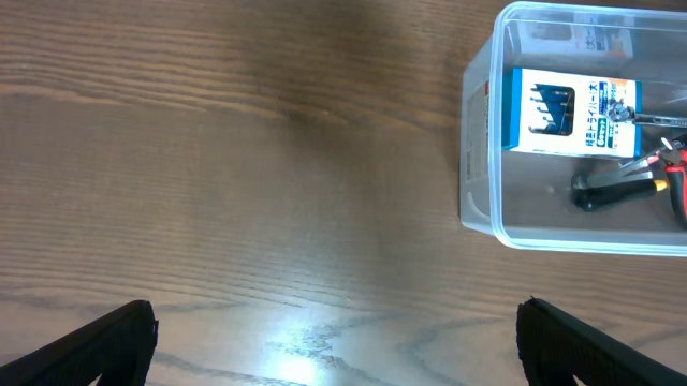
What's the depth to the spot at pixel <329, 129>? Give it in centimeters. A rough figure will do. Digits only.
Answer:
34
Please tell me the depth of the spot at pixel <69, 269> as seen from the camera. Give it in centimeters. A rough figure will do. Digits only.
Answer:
32
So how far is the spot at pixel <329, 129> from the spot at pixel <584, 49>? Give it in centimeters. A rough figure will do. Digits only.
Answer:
26
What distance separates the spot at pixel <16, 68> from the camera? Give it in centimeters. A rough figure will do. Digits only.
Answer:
33
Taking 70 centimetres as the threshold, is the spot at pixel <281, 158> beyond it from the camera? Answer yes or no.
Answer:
no
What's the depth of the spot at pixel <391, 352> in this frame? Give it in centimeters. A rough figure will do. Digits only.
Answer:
33
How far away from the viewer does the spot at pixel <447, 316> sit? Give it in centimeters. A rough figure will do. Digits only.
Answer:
34
